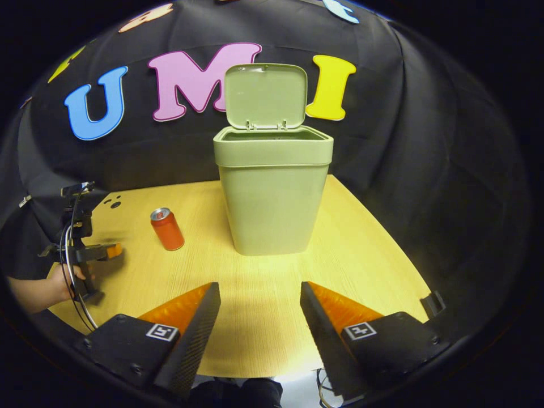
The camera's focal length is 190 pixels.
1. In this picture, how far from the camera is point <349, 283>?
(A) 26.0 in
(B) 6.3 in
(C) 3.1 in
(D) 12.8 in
(D)
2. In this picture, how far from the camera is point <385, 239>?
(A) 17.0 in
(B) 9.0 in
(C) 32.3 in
(A)
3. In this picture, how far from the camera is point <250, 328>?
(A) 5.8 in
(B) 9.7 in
(B)
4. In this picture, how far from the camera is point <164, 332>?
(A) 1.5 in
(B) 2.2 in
(B)
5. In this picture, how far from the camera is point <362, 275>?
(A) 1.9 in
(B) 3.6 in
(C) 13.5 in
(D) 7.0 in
(C)
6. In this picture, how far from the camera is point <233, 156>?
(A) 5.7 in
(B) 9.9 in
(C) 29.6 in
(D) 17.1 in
(B)
